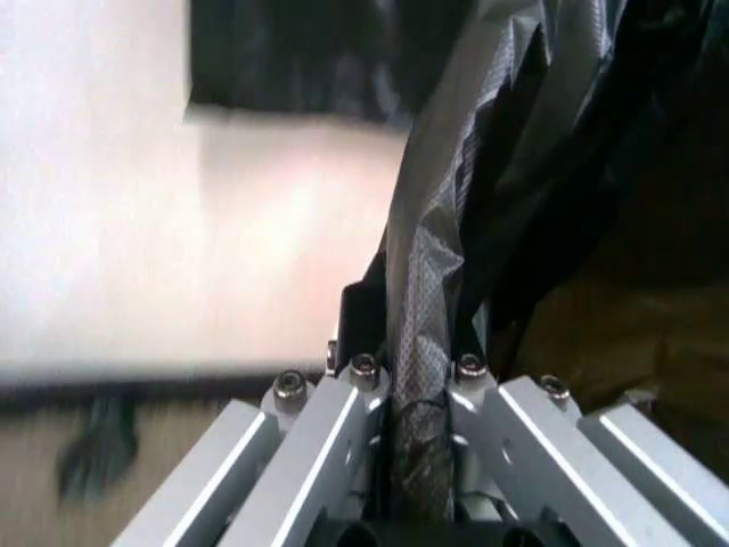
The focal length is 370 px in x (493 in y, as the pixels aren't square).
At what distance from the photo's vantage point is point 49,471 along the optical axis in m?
0.355

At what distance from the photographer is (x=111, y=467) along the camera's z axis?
1.223ft

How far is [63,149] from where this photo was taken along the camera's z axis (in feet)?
0.937

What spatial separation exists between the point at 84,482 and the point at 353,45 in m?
0.394

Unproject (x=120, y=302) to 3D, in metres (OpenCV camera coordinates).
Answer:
(-0.239, 0.020, 0.364)

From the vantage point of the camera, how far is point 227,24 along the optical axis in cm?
22.1

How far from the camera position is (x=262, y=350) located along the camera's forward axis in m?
0.444

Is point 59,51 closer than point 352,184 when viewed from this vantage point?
Yes

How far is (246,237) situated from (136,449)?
21.0cm

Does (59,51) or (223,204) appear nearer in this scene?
(59,51)

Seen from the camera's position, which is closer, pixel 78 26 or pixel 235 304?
pixel 78 26

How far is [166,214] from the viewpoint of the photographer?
33.3cm

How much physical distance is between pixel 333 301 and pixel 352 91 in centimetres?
19.8

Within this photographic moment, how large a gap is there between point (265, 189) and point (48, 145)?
0.164 metres

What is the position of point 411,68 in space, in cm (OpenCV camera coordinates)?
(4.1, -12.7, 30.4)

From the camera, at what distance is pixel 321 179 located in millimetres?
353

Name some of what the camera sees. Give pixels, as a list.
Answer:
- bag [427, 329]

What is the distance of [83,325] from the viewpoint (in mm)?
365
